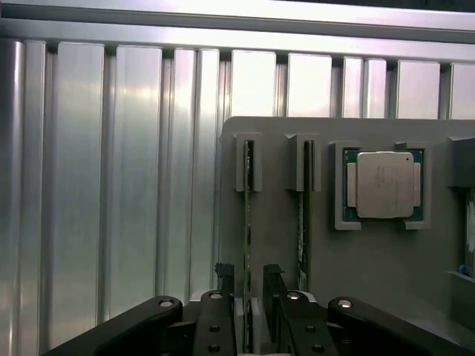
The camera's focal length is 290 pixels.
Would the test x < width / 2 evaluate to true for the tray at (372,275)? Answer: No
Suppose the photo fades out column by column, beginning on the left. Is the square silver processor chip at (382,186) gone before the middle of the picture? Answer: No
If the robot turned its wrist camera as little as possible so that the tray at (372,275) just slipped out of view, would it turn right or left? Answer: Left
Which vertical rule-of-thirds line is the square silver processor chip at (382,186) farther from: left or right? Answer: Left
